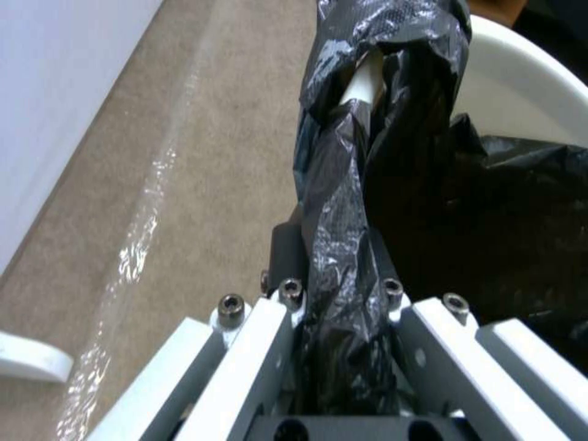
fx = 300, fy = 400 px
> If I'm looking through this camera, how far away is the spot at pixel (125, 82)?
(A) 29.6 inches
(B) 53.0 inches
A
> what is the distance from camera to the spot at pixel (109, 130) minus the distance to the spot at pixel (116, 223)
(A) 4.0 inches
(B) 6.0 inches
A
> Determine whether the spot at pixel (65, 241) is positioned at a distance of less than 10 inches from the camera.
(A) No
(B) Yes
A
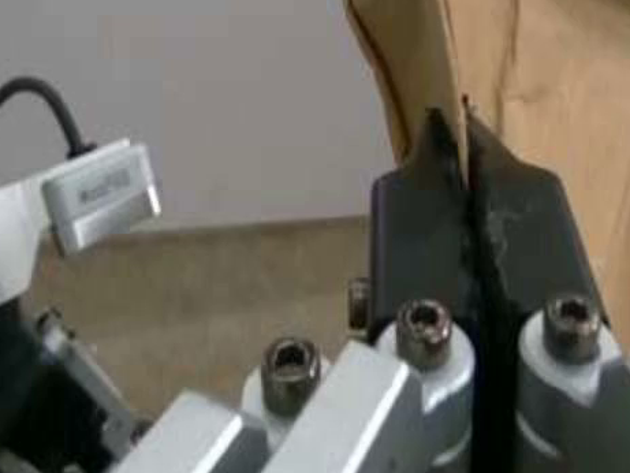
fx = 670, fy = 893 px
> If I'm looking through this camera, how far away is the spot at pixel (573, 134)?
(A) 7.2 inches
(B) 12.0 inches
A
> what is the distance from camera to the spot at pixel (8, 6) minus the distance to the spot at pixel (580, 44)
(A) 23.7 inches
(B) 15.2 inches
A
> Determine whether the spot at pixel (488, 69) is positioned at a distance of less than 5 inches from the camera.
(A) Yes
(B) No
B
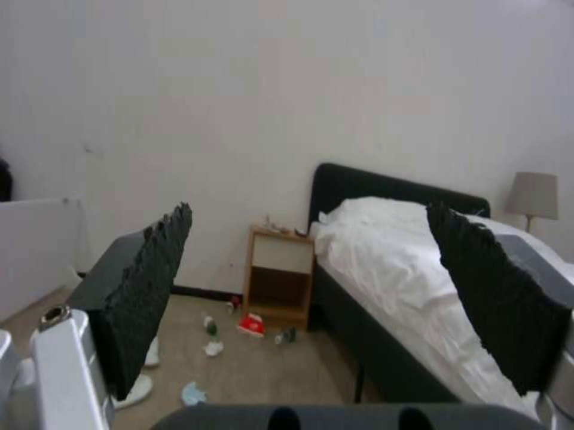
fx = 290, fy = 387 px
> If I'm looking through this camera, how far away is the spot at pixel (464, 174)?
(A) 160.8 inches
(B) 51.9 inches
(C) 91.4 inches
C
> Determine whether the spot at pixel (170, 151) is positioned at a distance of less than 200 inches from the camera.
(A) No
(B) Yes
B
